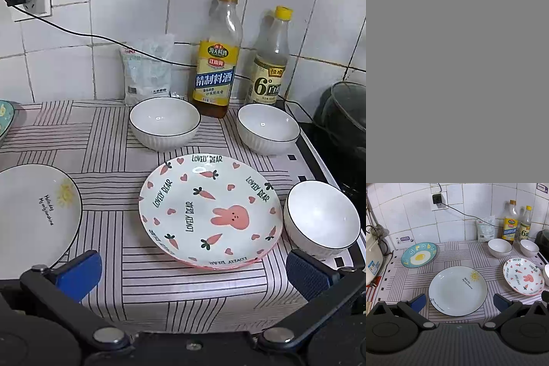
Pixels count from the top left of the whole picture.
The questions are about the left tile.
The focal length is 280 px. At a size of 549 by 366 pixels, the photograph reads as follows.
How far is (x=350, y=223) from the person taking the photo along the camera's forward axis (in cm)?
36.6

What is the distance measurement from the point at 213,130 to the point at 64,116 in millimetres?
311

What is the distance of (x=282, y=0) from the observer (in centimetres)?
48.1

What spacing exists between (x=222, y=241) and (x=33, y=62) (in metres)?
0.526

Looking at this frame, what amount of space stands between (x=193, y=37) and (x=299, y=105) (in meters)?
0.337

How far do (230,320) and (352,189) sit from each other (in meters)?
0.394

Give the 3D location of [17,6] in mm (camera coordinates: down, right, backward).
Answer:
(-343, -327, -412)

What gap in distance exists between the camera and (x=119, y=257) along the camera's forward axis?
0.353m

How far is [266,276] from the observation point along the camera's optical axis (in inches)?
13.49

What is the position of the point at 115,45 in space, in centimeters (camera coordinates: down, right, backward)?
(-28.1, -13.9, -53.0)

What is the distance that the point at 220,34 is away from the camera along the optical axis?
1.546ft

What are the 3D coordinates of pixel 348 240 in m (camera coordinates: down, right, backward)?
(0.080, 0.231, -0.347)

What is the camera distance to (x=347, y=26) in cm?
52.1

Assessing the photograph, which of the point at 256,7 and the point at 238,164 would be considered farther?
the point at 256,7

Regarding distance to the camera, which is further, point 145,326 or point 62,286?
point 145,326

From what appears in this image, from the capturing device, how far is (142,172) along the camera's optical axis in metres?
0.463

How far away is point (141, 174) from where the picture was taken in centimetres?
46.1

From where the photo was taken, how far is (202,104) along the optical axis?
57.7 cm

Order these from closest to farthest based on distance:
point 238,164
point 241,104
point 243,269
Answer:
point 243,269 → point 238,164 → point 241,104

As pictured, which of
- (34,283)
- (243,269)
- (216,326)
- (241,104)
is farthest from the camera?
(241,104)

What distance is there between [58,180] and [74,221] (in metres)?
0.084

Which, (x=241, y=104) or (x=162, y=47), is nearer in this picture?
(x=162, y=47)

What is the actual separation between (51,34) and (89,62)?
0.355 feet
